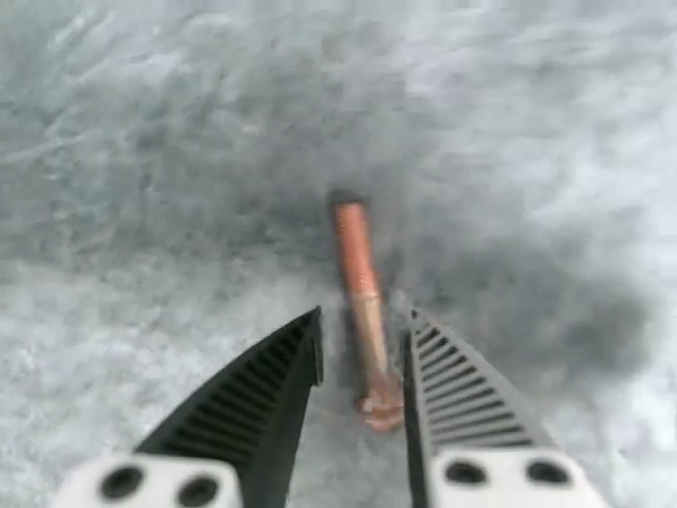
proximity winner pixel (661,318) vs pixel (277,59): pixel (277,59)
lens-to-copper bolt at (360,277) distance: 146 mm
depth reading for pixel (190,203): 142 mm
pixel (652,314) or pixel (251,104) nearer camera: pixel (251,104)
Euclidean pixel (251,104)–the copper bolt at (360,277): 60 mm
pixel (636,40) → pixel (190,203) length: 138 mm
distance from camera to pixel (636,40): 138 mm
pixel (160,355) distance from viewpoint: 151 mm
